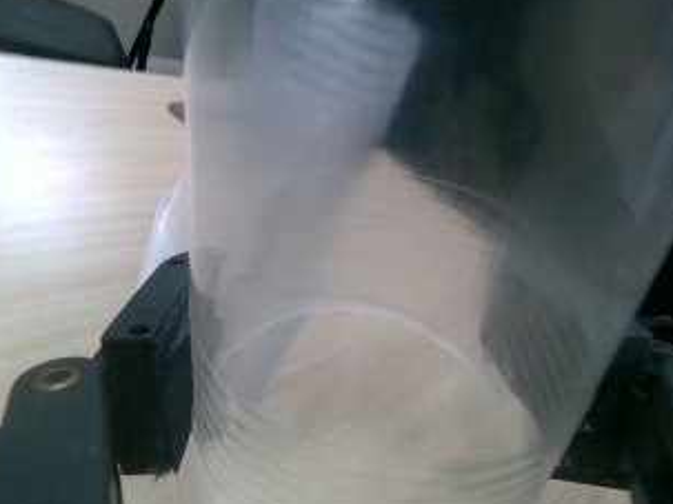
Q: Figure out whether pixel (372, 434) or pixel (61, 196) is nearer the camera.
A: Pixel (372, 434).
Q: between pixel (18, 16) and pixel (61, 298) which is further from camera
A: Pixel (18, 16).
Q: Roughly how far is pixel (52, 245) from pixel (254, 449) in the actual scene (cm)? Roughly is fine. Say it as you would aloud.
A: Twenty-four centimetres.
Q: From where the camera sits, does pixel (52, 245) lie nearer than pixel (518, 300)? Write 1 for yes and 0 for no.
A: 0
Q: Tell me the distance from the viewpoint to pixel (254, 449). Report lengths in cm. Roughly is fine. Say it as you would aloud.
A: Seven centimetres.
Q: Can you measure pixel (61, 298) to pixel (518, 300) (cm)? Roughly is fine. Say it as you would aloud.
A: Twenty-three centimetres.
